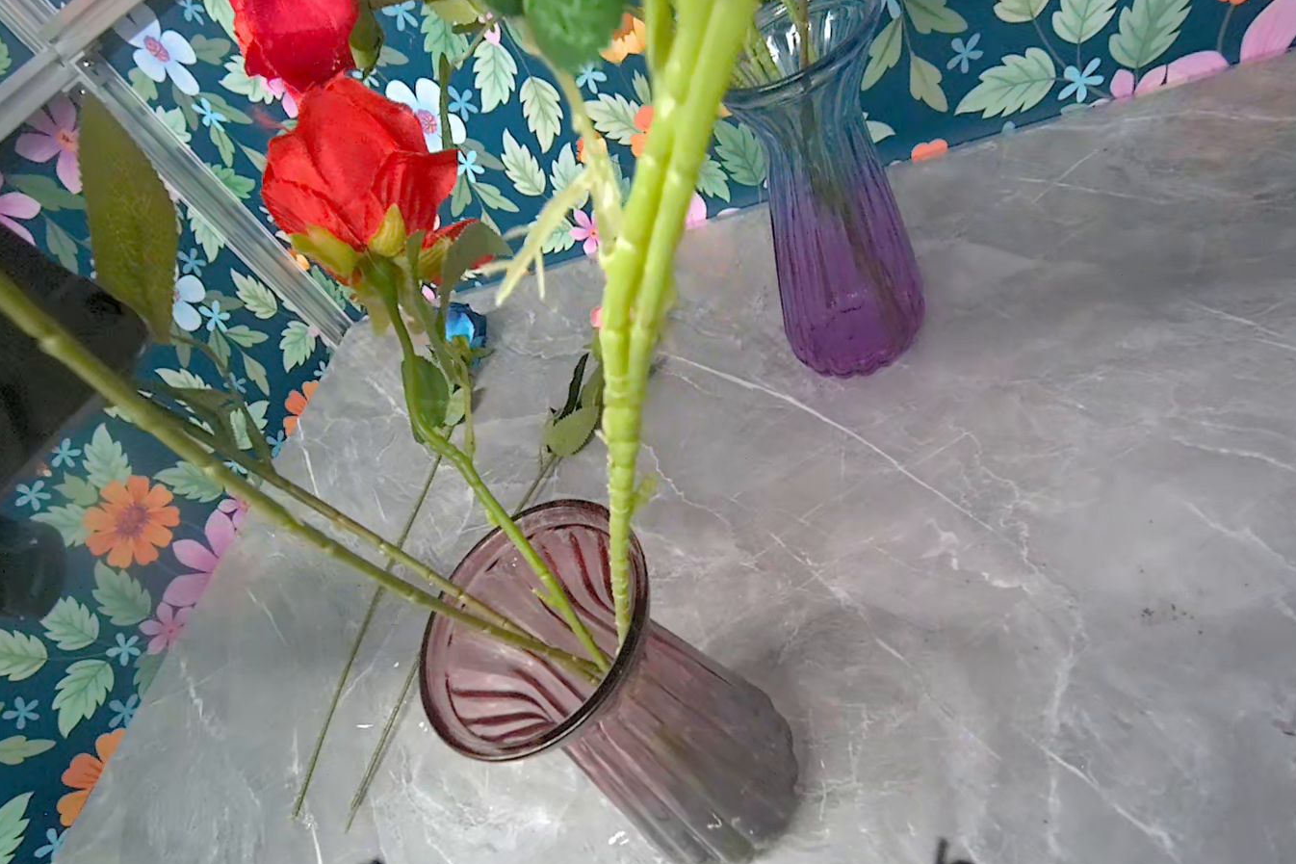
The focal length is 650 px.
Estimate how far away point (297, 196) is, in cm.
23.7
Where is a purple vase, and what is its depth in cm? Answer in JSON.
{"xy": [848, 274], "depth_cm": 44.5}
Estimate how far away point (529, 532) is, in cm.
26.8
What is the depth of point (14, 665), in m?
0.68
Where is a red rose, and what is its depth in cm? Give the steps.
Position in the image: (297, 13)
Edges: (235, 30), (353, 30)
Apparent size = 353 - 235 = 118 px
Physical size ≈ 4.7 cm
Depth = focal length × physical size / apparent size = 650 × 4.7 / 118 = 25.9 cm
